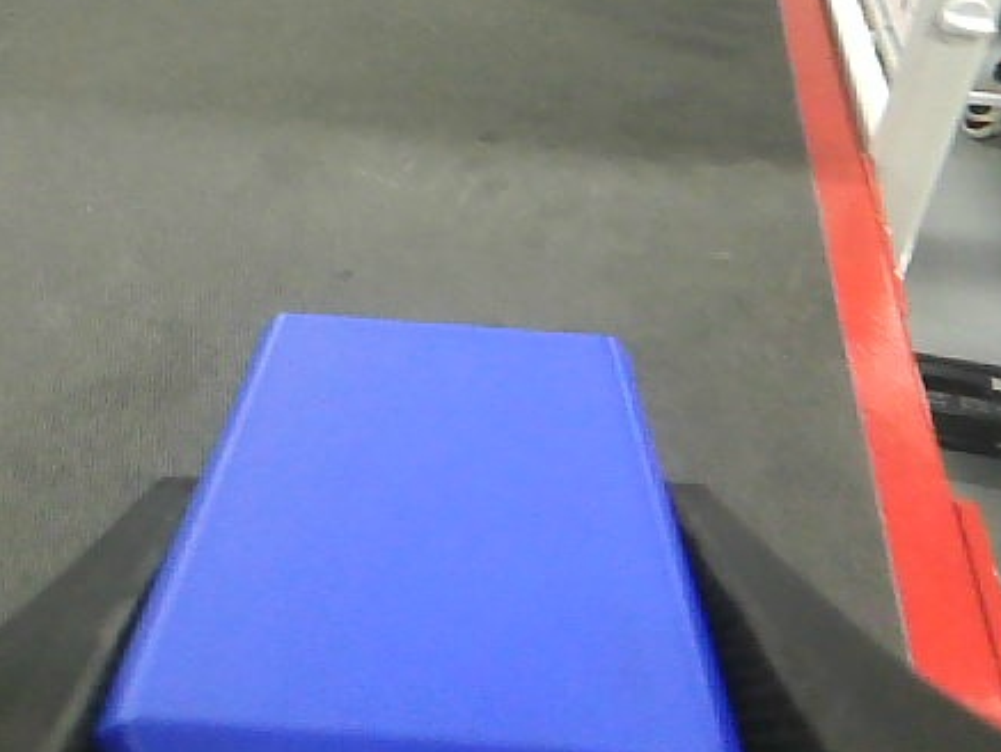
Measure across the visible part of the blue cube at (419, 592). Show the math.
Physical size ≈ 4.6 cm
Endpoints: (152, 592), (695, 592)
Apparent size = 695 - 152 = 543 px
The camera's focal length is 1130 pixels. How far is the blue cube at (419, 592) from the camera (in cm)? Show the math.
Depth = focal length · physical size / apparent size = 1130 · 4.6 / 543 = 9.6 cm
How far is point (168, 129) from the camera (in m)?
0.64
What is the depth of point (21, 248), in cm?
54.6
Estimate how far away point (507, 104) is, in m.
0.68
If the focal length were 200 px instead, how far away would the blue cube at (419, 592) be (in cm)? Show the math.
Depth = focal length · physical size / apparent size = 200 · 4.6 / 543 = 1.7 cm
